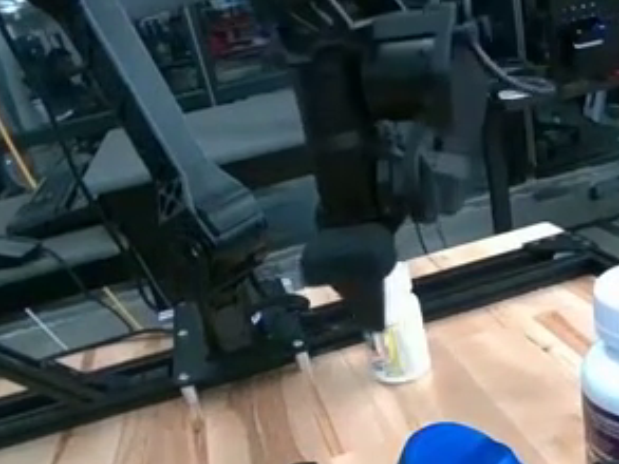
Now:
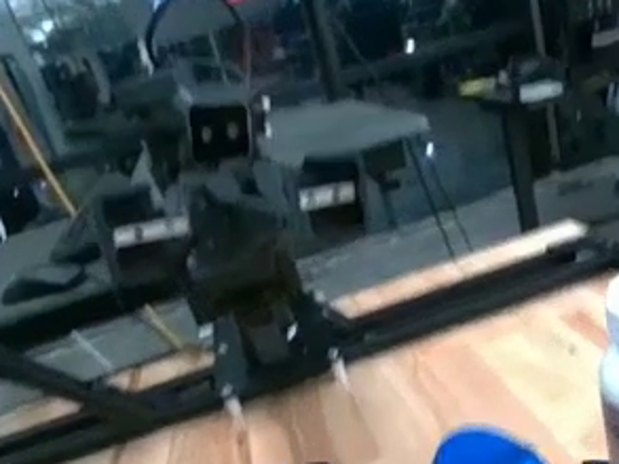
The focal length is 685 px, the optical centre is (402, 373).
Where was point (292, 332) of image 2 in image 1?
[257, 318]
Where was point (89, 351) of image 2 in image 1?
[43, 330]
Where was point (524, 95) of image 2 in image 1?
[503, 96]
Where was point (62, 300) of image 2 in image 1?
[15, 275]
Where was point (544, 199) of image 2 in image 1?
[518, 203]
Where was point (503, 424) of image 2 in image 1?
[474, 423]
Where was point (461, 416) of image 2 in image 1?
[429, 413]
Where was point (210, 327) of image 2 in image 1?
[171, 312]
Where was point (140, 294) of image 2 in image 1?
[99, 274]
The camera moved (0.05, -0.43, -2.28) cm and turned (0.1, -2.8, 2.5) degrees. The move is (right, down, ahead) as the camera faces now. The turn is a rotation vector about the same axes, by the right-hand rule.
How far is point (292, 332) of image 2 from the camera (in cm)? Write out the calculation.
In image 1: (257, 318)
Lens distortion: small
Without the rotation = (257, 318) rotated by (-0.1, 2.8, -2.5) degrees = (289, 325)
Shift in y = 325 − 332 = -7 px, too small to triangulate
Estimated depth ≈ 67.3 cm
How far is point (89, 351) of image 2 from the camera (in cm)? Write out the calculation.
In image 1: (43, 330)
Lens distortion: small
Without the rotation = (43, 330) rotated by (-0.1, 2.8, -2.5) degrees = (83, 347)
Shift in x = 83 − 89 = -6 px, too small to triangulate
Estimated depth ≈ 88.3 cm
